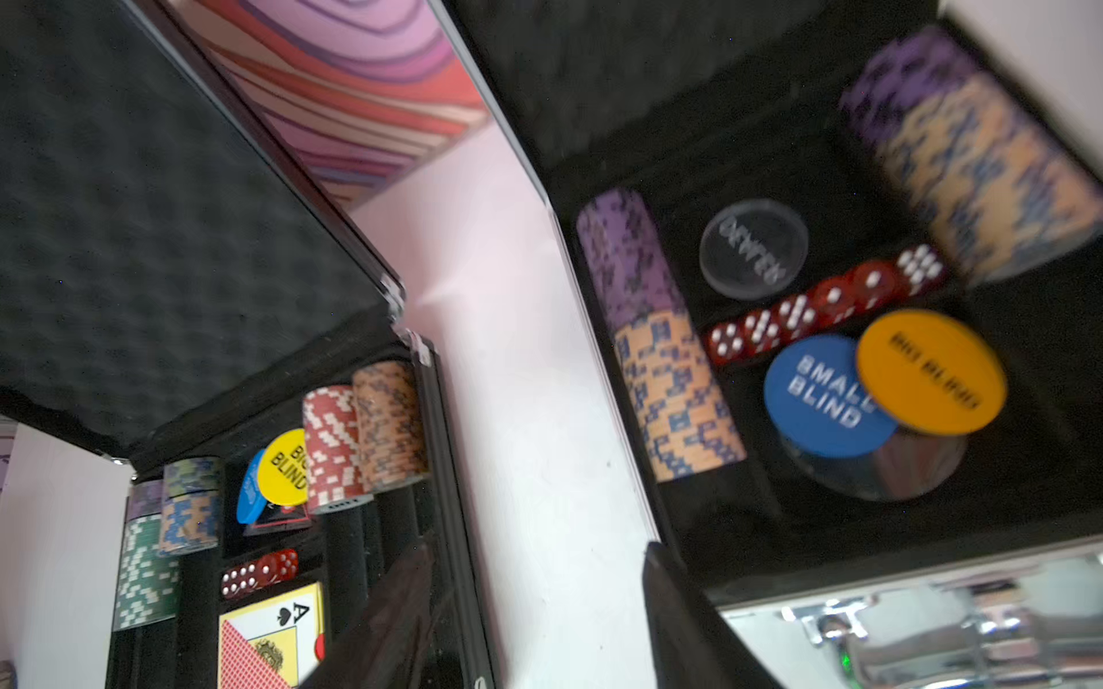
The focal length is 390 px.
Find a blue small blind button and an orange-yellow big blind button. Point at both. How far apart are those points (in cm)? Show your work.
Blue small blind button: at (826, 397), depth ~ 17.0 cm
Orange-yellow big blind button: at (931, 369), depth ~ 15.8 cm
Offset in the image plane ~ 3.7 cm
Depth offset = 17.0 - 15.8 = 1.2 cm
Straight-line distance = sqrt(offset in the image plane**2 + depth offset**2) = sqrt(3.7**2 + 1.2**2) = 3.9 cm
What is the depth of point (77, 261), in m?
0.23
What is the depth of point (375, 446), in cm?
22.7
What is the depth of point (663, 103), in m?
0.20
